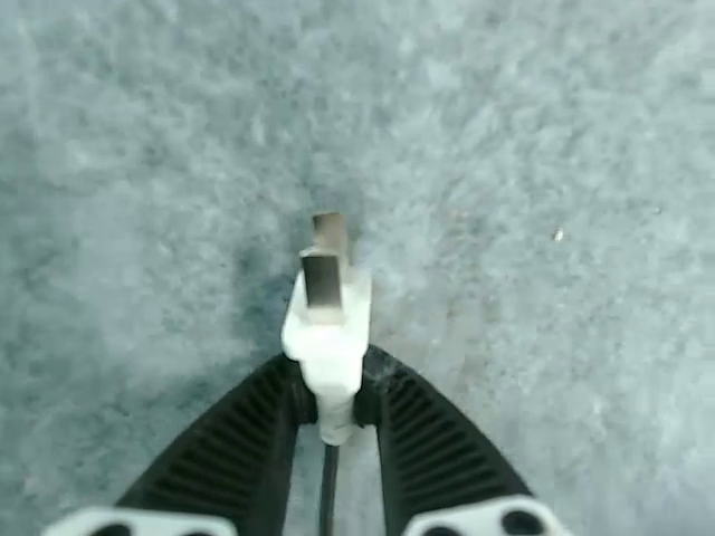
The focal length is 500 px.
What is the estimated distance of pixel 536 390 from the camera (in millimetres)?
128

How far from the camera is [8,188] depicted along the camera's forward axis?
8.7cm

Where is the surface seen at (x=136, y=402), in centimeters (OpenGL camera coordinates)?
(-5.2, -3.0, -11.2)

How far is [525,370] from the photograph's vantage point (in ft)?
0.406

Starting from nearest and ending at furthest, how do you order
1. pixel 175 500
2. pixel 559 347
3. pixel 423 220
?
pixel 175 500, pixel 423 220, pixel 559 347

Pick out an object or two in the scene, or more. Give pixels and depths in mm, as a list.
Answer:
- white two-prong plug [325,324]: 94 mm

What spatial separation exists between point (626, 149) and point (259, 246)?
0.074 metres

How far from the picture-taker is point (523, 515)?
76mm

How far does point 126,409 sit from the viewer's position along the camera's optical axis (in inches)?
4.45

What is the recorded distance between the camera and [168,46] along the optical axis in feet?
0.261

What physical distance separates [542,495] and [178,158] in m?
0.135

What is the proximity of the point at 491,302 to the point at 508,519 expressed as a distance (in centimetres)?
4.8

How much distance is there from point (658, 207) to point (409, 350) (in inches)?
2.40

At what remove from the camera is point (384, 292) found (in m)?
0.107

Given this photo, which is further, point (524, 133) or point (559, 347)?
point (559, 347)

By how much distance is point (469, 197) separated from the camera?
0.099 metres

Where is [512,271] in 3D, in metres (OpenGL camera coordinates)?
(0.031, -0.001, -0.109)

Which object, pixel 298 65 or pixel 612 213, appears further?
pixel 612 213
